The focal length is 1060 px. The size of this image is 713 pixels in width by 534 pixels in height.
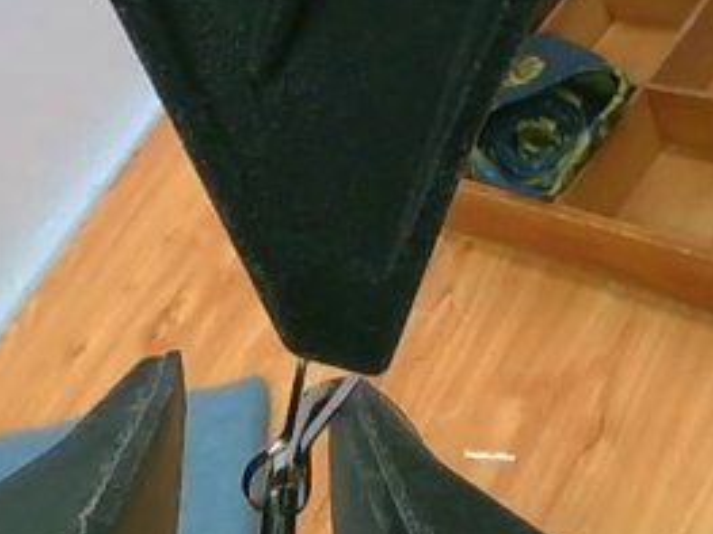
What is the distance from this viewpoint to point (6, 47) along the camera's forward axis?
2.523 feet

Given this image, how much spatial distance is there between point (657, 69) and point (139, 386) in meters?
0.48

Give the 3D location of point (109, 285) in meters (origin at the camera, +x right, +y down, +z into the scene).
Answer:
(-0.176, 0.013, 0.742)

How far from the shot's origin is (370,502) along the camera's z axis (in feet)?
0.32

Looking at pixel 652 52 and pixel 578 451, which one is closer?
pixel 578 451

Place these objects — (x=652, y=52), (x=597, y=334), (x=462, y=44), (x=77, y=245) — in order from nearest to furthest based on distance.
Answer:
1. (x=462, y=44)
2. (x=597, y=334)
3. (x=652, y=52)
4. (x=77, y=245)

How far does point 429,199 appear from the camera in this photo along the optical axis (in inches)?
4.50

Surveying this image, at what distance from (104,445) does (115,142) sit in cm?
77.3

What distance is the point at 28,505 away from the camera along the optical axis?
8.9 centimetres

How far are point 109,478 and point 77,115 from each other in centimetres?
76.9

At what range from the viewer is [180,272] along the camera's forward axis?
716 millimetres

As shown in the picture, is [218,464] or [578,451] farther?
[218,464]

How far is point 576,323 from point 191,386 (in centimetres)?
23.6

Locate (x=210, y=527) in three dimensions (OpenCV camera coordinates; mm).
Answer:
(-77, 135, 547)

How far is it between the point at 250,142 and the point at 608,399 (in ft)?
1.40

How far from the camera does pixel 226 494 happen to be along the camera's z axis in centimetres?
55.5

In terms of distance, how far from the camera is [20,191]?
31.31 inches

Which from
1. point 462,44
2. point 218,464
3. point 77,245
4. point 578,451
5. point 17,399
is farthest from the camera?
point 77,245

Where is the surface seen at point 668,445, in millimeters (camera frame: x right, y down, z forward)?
(136, 79, 483)

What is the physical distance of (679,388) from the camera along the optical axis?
498 mm

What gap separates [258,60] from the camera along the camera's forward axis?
4.24 inches

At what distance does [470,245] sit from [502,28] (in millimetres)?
505

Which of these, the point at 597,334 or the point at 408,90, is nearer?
the point at 408,90
